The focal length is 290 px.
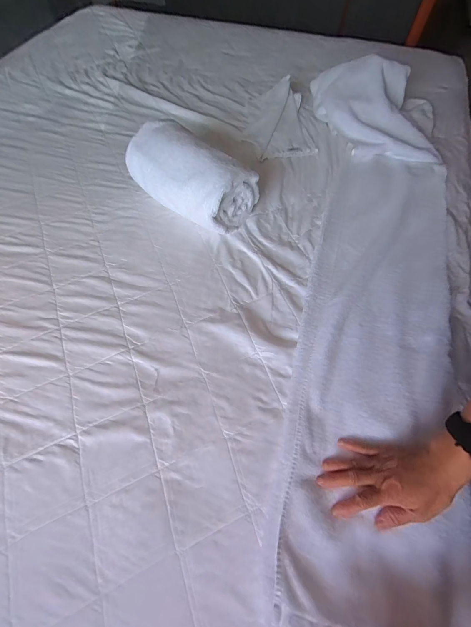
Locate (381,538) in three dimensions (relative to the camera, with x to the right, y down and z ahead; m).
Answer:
(0.185, 0.285, 0.366)

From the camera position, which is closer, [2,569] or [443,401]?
[2,569]

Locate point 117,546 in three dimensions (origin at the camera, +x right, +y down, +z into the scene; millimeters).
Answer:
(-154, 305, 378)

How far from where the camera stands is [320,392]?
451 mm

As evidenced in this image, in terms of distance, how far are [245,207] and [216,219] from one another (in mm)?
95

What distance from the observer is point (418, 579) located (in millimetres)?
349

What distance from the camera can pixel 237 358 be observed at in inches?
19.75

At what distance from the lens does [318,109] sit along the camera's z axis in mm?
813

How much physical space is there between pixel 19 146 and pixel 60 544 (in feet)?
3.067

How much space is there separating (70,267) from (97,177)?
29.1 centimetres

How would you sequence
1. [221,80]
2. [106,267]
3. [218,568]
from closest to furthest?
[218,568] → [106,267] → [221,80]

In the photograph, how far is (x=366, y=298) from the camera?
53.2cm

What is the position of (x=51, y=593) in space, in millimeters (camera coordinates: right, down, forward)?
(-227, 346, 357)

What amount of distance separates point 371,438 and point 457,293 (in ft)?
1.198

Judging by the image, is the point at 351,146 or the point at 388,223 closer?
the point at 388,223

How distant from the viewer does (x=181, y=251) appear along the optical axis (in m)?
0.617

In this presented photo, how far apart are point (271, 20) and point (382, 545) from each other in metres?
2.522

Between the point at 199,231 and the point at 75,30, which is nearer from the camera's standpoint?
the point at 199,231

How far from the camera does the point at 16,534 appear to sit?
0.384 metres

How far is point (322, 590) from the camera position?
1.116ft

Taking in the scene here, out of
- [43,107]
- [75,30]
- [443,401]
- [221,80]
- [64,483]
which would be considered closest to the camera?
[64,483]

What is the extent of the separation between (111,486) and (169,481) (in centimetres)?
8.2

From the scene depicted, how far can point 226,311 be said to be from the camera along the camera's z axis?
545 mm
